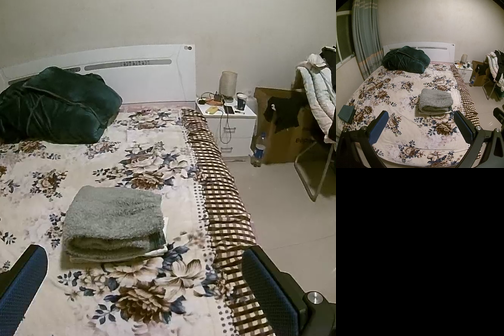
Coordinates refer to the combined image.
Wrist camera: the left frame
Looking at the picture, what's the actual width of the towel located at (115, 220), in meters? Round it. Looks like 0.30 m.
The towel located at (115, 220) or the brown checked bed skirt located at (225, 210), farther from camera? It's the brown checked bed skirt.
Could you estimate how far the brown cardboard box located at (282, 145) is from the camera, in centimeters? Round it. It's roughly 179 cm from the lens.
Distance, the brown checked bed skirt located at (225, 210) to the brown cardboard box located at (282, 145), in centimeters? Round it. Just about 135 cm.
